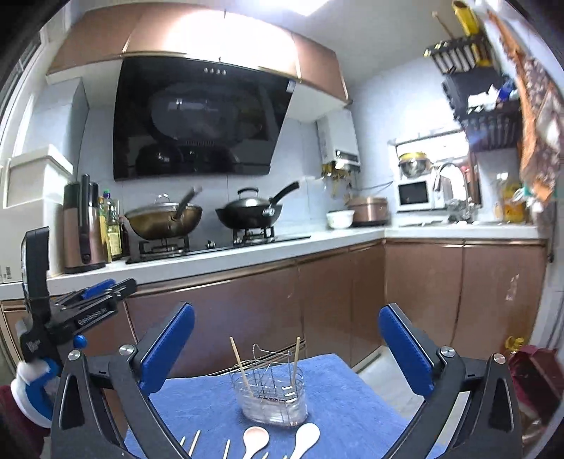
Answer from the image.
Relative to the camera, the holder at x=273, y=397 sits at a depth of 33.1 centimeters.
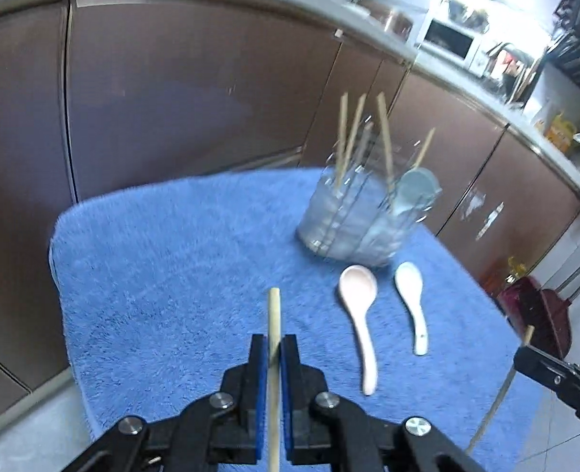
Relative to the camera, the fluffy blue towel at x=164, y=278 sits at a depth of 27.8 centimeters.
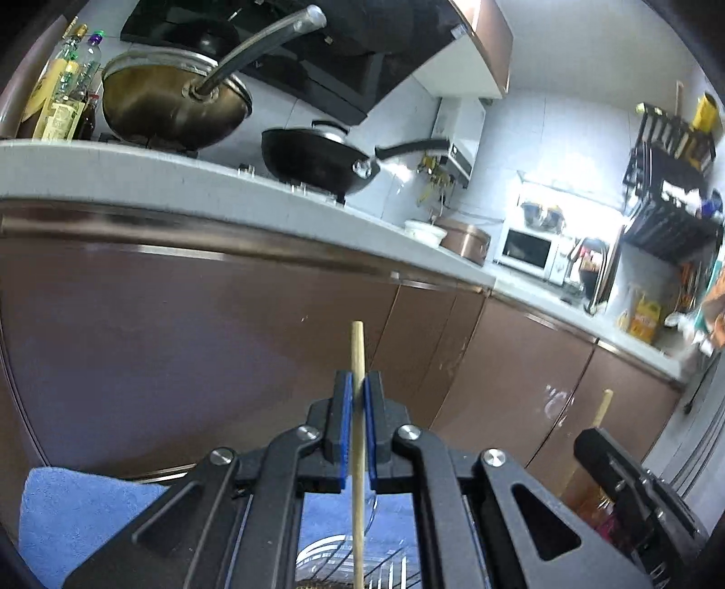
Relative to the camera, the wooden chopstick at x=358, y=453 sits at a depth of 11.0 centimeters.
